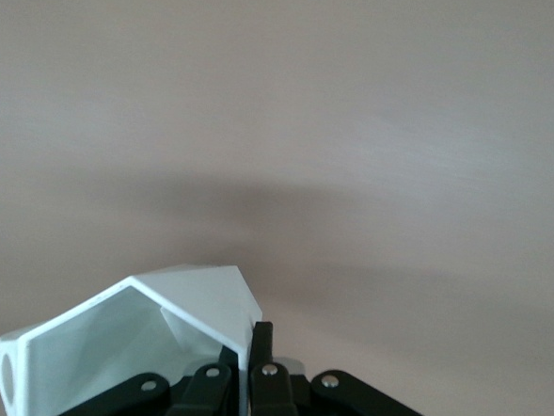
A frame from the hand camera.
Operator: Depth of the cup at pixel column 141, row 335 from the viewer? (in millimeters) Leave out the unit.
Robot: 173
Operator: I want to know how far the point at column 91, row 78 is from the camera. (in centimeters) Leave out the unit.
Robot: 33
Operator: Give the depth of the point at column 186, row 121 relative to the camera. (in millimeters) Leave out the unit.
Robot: 318
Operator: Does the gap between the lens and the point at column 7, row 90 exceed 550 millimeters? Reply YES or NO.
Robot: NO
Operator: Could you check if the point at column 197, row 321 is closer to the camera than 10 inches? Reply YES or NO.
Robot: YES
